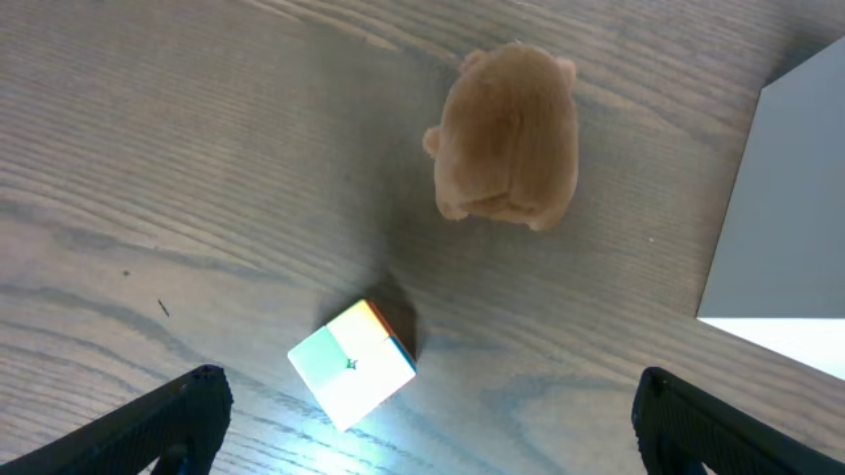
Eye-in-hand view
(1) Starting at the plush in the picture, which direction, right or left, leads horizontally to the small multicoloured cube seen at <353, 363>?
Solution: Left.
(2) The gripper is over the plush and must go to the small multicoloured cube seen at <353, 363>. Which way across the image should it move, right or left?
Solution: Left.
